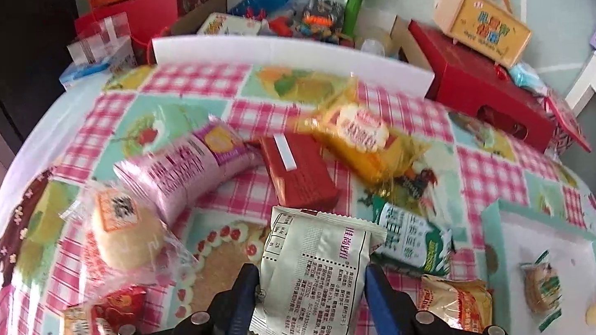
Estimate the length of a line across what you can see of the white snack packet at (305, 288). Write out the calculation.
Physical size ≈ 4.7 cm
Edge pixels: (259, 280), (361, 299)
Apparent size = √((361 − 259)² + (299 − 280)²) = 104 px
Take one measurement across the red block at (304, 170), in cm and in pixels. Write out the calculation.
Physical size ≈ 4.2 cm
Edge pixels: (272, 182), (325, 163)
Apparent size = √((325 − 272)² + (182 − 163)²) = 56 px
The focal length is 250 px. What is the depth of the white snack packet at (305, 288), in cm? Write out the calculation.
Distance from the camera = focal length × physical size / apparent size = 250 × 4.7 / 104 = 11.3 cm
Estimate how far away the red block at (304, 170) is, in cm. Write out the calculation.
Distance from the camera = focal length × physical size / apparent size = 250 × 4.2 / 56 = 18.8 cm
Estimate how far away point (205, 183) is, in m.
0.161
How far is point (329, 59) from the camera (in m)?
0.283
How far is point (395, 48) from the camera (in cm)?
44.0
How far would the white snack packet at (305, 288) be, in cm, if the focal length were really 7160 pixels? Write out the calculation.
Distance from the camera = focal length × physical size / apparent size = 7160 × 4.7 / 104 = 323.6 cm
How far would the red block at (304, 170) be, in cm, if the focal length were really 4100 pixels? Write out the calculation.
Distance from the camera = focal length × physical size / apparent size = 4100 × 4.2 / 56 = 307.5 cm
